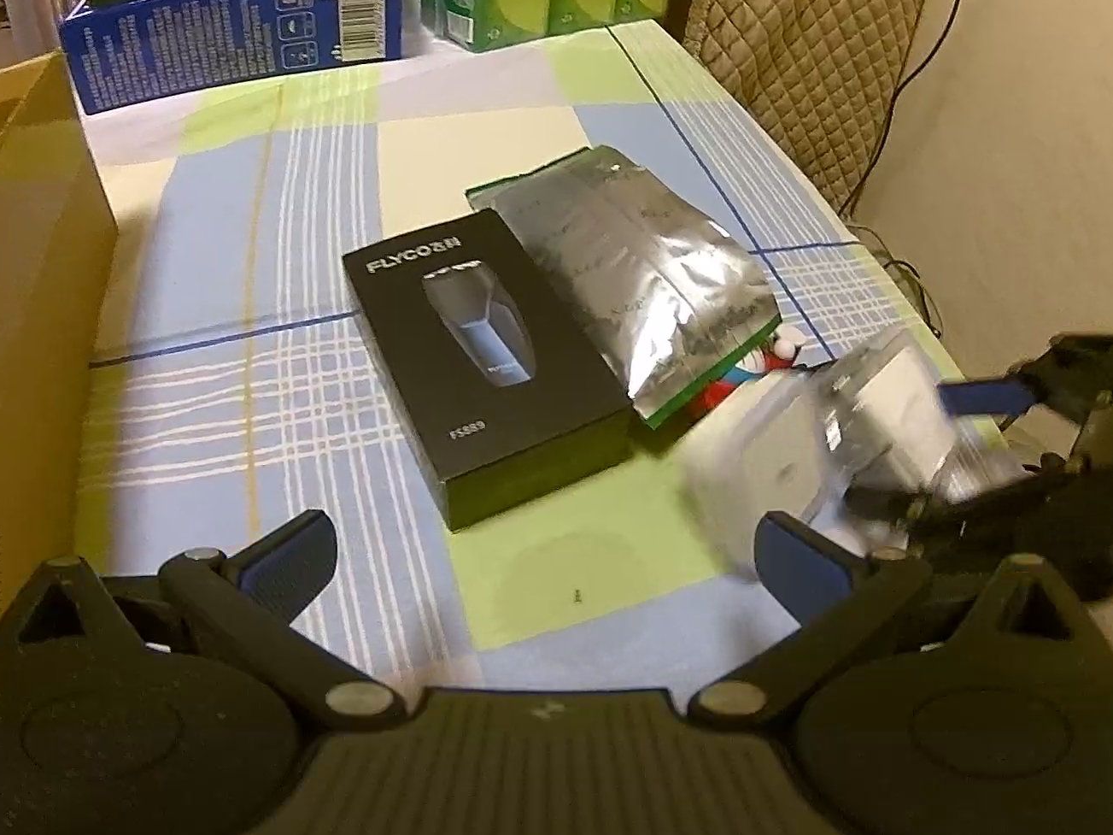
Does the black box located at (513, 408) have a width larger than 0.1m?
no
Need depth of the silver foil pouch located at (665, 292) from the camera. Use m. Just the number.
0.263
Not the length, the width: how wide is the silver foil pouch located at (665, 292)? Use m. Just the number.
0.072
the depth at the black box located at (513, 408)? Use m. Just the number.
0.233
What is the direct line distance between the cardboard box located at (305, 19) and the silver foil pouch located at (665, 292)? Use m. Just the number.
0.364
